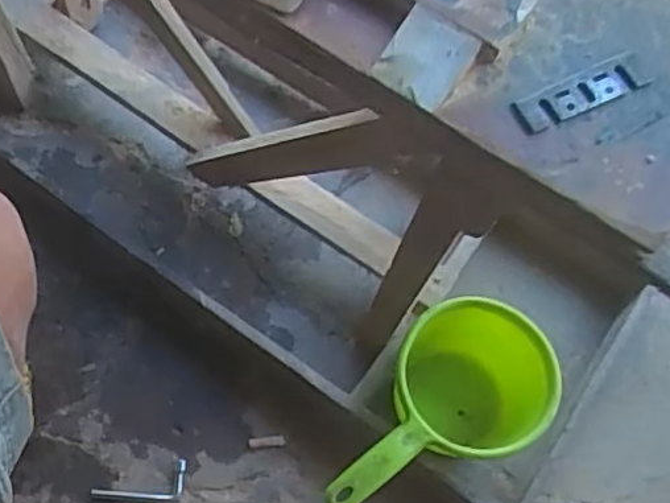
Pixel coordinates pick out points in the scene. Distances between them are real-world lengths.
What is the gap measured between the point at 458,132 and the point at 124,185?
53.7 cm

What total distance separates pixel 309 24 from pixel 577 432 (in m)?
0.559

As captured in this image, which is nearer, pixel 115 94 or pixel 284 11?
pixel 284 11

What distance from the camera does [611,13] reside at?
1.729 feet

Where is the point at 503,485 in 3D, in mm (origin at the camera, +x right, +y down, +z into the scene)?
(172, 246, 824)

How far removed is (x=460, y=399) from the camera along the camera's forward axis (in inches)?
33.40

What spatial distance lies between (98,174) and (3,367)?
536 millimetres

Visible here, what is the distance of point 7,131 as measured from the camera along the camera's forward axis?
92.5cm

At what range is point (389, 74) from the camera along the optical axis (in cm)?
48.3

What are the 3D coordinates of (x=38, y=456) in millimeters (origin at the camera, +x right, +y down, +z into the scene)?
(-315, 218, 767)

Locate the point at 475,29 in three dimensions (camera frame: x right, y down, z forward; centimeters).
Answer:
(7.9, -12.9, 48.9)

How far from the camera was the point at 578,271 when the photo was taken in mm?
901

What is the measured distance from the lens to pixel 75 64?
90.2cm

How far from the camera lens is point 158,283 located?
2.702 ft

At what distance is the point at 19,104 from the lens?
919 millimetres

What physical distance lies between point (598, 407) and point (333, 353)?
0.933 feet

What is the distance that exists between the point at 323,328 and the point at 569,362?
26.9cm

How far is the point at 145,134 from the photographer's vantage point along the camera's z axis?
91.7 centimetres

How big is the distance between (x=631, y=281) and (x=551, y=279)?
0.078m
